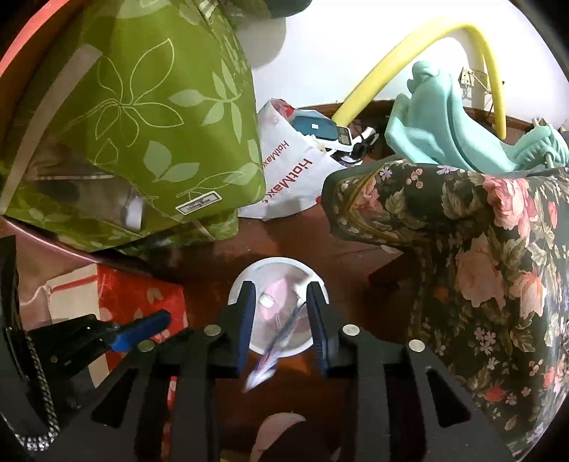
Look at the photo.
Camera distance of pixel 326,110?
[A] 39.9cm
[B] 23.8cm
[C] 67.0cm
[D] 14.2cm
C
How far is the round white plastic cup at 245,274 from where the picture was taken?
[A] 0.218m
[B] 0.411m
B
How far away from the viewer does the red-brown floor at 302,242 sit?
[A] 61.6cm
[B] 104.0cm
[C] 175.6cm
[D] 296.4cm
A
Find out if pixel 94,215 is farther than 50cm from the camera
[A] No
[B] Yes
A
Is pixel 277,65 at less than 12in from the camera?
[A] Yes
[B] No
B
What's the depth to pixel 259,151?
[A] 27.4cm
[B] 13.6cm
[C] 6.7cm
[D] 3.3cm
A
